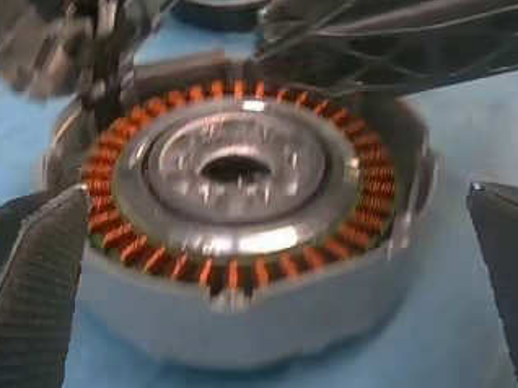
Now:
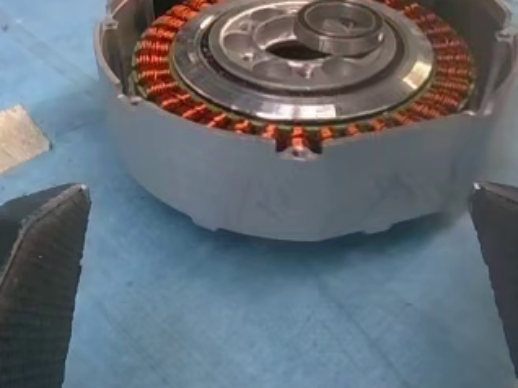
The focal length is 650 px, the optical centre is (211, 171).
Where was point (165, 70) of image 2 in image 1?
[108, 197]
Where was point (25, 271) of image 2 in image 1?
on the gripper
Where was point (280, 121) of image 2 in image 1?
[216, 255]
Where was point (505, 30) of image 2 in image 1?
[424, 147]
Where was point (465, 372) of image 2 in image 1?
out of view
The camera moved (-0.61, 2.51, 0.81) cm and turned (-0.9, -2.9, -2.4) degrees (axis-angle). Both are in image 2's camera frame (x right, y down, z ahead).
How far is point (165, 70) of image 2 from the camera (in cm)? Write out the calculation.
In image 1: (108, 197)
Lens distortion: small
With the camera's turn undone = (108, 197) rotated by (0.9, 2.9, 2.4) degrees = (141, 183)
Shift in y = 183 - 70 = 113 px
Pixels from centre = 183 - 171 = 12 px
Depth = (focal length × move down - pixels from centre × move ahead) / shift = (650 × 2.51 - 12 × 0.81) / 113 = (1631.5 - 9.72) / 113 = 1621.78 / 113 = 14.4 cm
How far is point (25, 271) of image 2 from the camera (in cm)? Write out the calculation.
In image 1: it moves with the camera, so can't triangulate
Estimated depth ≈ 7.5 cm
